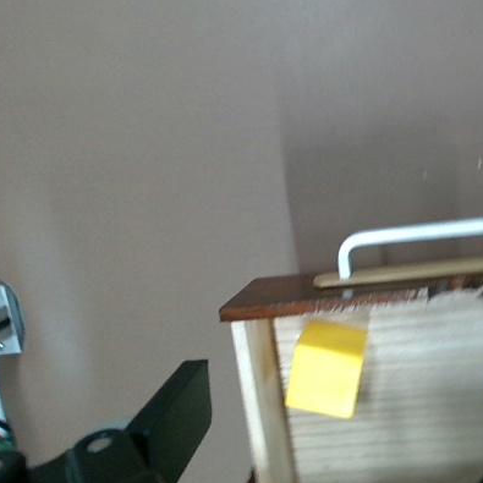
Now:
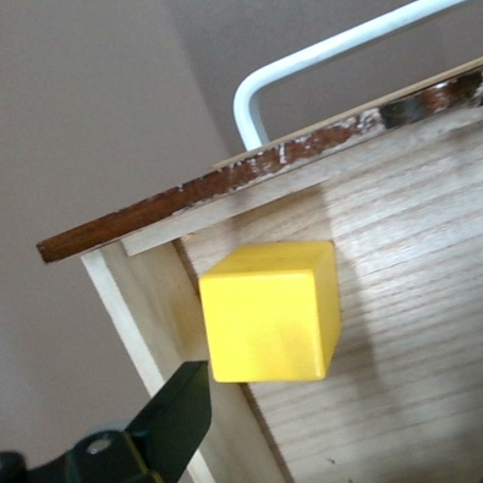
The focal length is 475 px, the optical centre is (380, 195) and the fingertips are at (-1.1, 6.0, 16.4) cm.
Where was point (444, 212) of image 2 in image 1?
[439, 330]
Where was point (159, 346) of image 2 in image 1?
[256, 376]
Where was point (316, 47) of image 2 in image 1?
[393, 233]
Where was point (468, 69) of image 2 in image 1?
[476, 274]
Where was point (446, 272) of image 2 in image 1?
[432, 365]
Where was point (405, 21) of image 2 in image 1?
[446, 233]
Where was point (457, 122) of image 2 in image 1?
[462, 297]
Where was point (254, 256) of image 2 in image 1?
[324, 334]
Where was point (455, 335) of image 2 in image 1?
[426, 404]
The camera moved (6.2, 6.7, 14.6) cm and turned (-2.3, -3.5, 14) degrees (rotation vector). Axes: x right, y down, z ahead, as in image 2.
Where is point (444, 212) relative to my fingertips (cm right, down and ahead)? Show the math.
Match in image 1: (439, 330)
Lens distortion: small
With the camera's turn undone = (439, 330) rotated by (2.3, 3.5, -14) degrees = (497, 289)
Shift in y = 289 - 212 = 77 px
Pixels from centre = 289 - 195 = 94 px
Depth = (focal length * move down - pixels from centre * move ahead) / shift = (475 * 6.7 - 94 * 14.6) / 77 = (3182.5 - 1372.4) / 77 = 1810.1 / 77 = 23.5 cm
Right of the camera = (x - centre x) * depth / focal length = (444 - 380) * 23.5 / 475 = 3.2 cm
Down from the camera = (y - centre y) * depth / focal length = (212 - 195) * 23.5 / 475 = 0.8 cm
From the fingertips = (right, down, depth) - fingertips = (3.2, 0.8, 23.5) - (-1.1, 6.0, 16.4) = (4.3, -5.2, 7.1) cm
Between the fingers? no
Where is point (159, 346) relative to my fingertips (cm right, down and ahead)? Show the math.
Match in image 1: (256, 376)
Lens distortion: small
With the camera's turn undone = (256, 376) rotated by (2.3, 3.5, -14) degrees = (332, 373)
Shift in x = 332 - 159 = 173 px
Pixels from centre = 332 - 380 = -48 px
Depth = (focal length * move right - pixels from centre * move ahead) / shift = (475 * 6.2 - (-48) * 14.6) / 173 = (2945 - (-700.8)) / 173 = 3645.8 / 173 = 21.1 cm
Right of the camera: about -9.9 cm
Down from the camera: about 6.8 cm
From the fingertips = (right, down, depth) - fingertips = (-9.9, 6.8, 21.1) - (-1.1, 6.0, 16.4) = (-8.8, 0.8, 4.7) cm
Between the fingers? no
